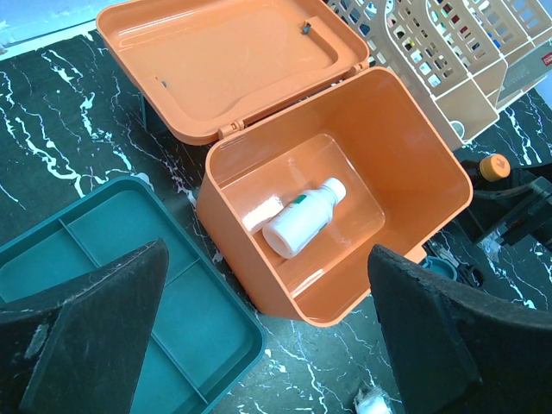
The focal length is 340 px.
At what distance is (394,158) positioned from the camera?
0.373 meters

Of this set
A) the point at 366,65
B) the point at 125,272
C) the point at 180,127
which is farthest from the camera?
the point at 366,65

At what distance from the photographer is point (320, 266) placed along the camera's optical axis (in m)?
0.382

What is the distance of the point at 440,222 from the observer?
0.990ft

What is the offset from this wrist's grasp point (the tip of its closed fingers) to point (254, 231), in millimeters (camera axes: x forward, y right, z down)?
(219, -14, 5)

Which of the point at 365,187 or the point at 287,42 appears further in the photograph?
the point at 365,187

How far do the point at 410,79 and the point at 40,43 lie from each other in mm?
412

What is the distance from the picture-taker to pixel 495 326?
0.215 feet

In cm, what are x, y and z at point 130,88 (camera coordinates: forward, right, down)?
(37.1, -15.4, -13.4)

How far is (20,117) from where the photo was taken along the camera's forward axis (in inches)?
12.88

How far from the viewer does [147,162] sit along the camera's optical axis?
0.355 m

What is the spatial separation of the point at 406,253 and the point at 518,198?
6.28 inches

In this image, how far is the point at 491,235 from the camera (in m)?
0.466

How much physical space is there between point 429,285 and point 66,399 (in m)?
0.098

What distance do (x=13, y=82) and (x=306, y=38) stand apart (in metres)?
0.301

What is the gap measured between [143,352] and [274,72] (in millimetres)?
277

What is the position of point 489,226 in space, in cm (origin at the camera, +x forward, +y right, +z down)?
(37.1, 24.3, 1.9)

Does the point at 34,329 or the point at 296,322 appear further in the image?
the point at 296,322

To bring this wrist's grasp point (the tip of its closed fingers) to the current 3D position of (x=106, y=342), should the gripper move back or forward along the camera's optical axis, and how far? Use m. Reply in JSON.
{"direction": "back", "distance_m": 0.052}

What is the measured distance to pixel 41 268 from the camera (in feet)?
0.977

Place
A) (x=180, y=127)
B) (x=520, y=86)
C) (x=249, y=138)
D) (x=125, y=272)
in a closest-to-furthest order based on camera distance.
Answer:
1. (x=125, y=272)
2. (x=180, y=127)
3. (x=249, y=138)
4. (x=520, y=86)

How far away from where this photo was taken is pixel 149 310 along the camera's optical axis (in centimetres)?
13.1

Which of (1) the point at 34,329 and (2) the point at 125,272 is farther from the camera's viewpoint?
(2) the point at 125,272

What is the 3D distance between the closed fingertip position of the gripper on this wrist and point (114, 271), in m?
0.063

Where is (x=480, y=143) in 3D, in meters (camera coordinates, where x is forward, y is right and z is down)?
(0.524, 0.330, -0.103)

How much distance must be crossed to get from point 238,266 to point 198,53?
0.203m

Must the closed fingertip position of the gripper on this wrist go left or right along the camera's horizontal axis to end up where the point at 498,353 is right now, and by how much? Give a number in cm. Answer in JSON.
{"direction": "right", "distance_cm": 4.6}
